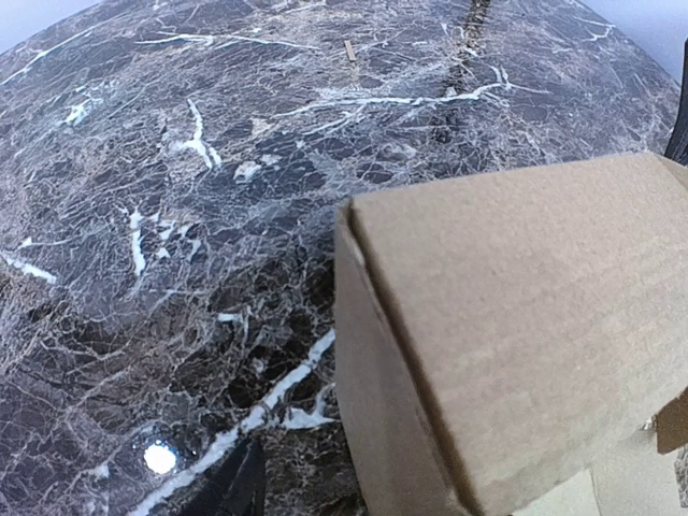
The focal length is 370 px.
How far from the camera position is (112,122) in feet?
0.694

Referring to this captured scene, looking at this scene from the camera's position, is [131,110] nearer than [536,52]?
Yes

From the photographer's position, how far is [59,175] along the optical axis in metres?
0.190

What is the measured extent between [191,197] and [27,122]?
0.195 meters

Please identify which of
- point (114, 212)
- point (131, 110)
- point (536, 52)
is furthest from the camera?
point (536, 52)

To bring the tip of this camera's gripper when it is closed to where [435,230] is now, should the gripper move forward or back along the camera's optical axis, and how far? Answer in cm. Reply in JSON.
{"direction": "back", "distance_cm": 3.2}

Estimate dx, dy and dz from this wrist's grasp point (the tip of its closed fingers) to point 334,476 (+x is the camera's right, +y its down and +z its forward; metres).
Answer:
(-0.003, 0.033, 0.039)

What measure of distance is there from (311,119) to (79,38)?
29.6 cm

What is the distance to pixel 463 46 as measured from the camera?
0.273 metres

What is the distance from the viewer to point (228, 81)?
0.759 feet

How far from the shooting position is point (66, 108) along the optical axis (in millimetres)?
220

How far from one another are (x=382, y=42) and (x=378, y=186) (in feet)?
0.505

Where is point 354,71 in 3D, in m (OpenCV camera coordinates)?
(0.014, -0.135, 0.241)

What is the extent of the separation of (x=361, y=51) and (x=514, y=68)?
13.6 cm

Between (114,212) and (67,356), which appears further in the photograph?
(114,212)

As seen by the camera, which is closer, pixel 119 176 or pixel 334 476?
pixel 334 476

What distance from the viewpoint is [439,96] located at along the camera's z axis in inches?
9.24

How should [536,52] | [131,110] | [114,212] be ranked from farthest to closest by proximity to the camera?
[536,52] → [131,110] → [114,212]

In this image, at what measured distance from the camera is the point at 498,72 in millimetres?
258

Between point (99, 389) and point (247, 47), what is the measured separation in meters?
0.255

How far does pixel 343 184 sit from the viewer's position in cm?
19.4

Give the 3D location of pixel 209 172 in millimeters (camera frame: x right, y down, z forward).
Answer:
(-70, -48, 194)

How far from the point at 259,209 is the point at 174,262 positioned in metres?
0.051

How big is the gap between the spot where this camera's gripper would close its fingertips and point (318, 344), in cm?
6.6

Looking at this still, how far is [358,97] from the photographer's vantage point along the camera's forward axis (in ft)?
0.747

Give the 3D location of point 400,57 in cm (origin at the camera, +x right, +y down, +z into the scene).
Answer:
(5.1, -15.6, 25.4)

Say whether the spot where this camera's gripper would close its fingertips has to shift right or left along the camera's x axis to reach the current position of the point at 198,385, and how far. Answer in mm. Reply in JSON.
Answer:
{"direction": "left", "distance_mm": 61}
